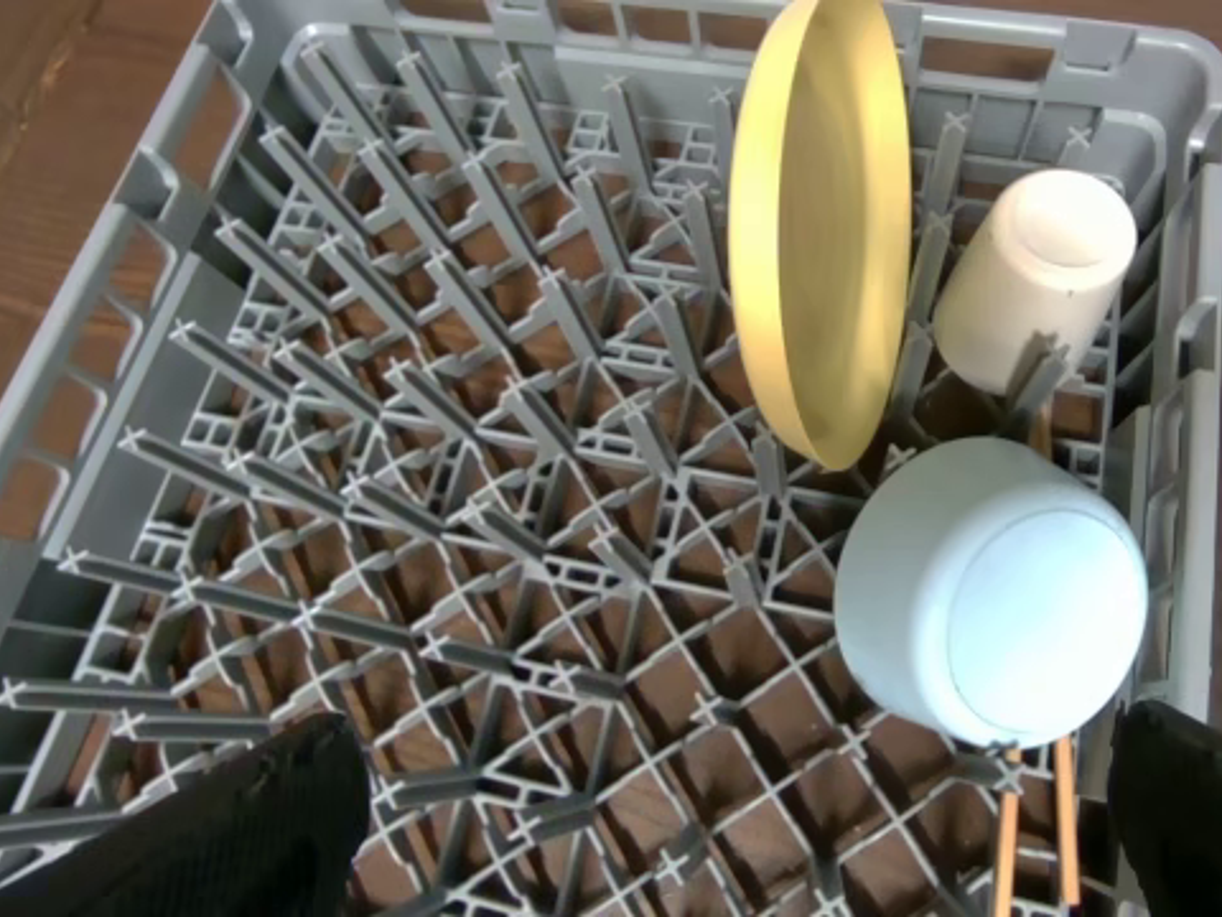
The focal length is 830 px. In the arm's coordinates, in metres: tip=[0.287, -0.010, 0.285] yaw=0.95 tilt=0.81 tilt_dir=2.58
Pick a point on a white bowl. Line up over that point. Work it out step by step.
White bowl: at (989, 584)
Where the gripper would land: (759, 757)
Gap right in the image ≈ 0.079 m
Gap up in the image ≈ 0.056 m
Image right, in the arm's axes = (cos(yaw), sin(yaw)) = (cos(0.95), sin(0.95)) = (0.582, 0.813)
Image up, in the arm's axes = (-sin(yaw), cos(yaw)) = (-0.813, 0.582)
Move = gap right * image right + gap up * image up = 0.079 * (0.582, 0.813) + 0.056 * (-0.813, 0.582) = (0.000, 0.097) m
Goal = tip + move = (0.287, -0.010) + (0.000, 0.097) = (0.287, 0.087) m
Distance to move = sqrt(0.000^2 + 0.097^2) = 0.097 m
Lined up already (within 0.02 m)? 0.097 >= 0.02, so no
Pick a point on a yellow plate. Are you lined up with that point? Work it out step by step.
Yellow plate: at (818, 233)
Where the gripper would land: (759, 757)
Gap right in the image ≈ 0.027 m
Gap up in the image ≈ 0.213 m
Image right, in the arm's axes = (cos(yaw), sin(yaw)) = (cos(0.95), sin(0.95)) = (0.582, 0.813)
Image up, in the arm's axes = (-sin(yaw), cos(yaw)) = (-0.813, 0.582)
Move = gap right * image right + gap up * image up = 0.027 * (0.582, 0.813) + 0.213 * (-0.813, 0.582) = (-0.157, 0.146) m
Goal = tip + move = (0.287, -0.010) + (-0.157, 0.146) = (0.130, 0.136) m
Distance to move = sqrt((-0.157)^2 + 0.146^2) = 0.214 m
Lined up (within 0.02 m)? 0.214 >= 0.02, so no
